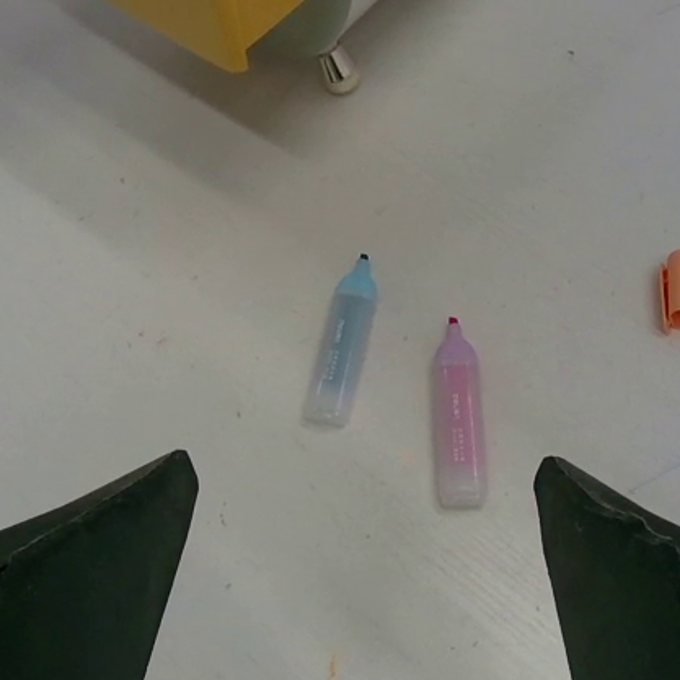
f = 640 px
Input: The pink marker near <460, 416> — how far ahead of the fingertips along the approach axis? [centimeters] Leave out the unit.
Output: 11.7
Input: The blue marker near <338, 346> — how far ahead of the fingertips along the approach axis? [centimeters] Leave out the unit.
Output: 15.7
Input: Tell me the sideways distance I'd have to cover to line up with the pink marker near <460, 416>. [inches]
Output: right by 1.6
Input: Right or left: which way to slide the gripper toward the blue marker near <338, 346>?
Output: left
